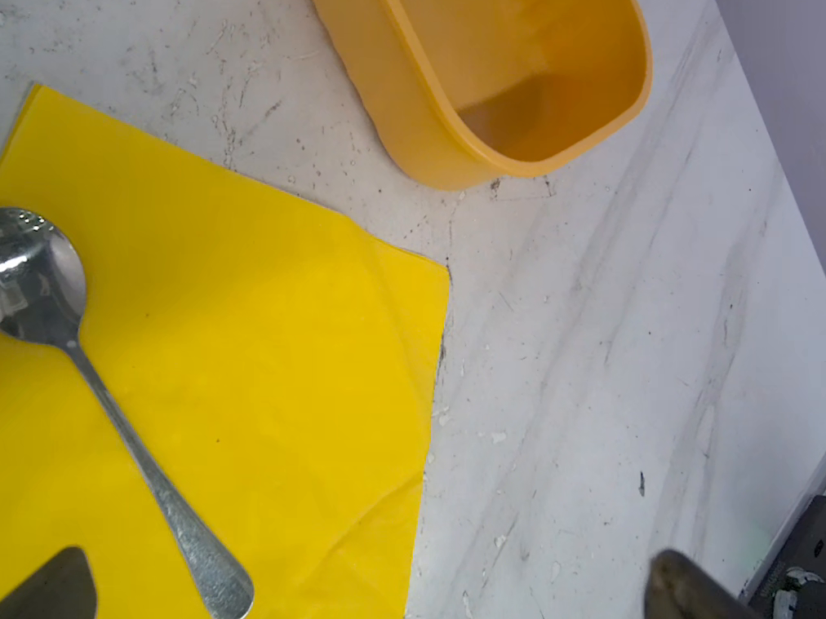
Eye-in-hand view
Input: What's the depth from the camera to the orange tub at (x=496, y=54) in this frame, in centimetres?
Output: 33.5
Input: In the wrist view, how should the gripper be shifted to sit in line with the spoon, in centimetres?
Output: 11.7 to the left, then 0.2 up
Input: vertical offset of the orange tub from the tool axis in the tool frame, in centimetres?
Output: 4.7 up
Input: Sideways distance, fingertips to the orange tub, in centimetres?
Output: 7.8 to the right
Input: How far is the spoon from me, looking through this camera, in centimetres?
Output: 18.7
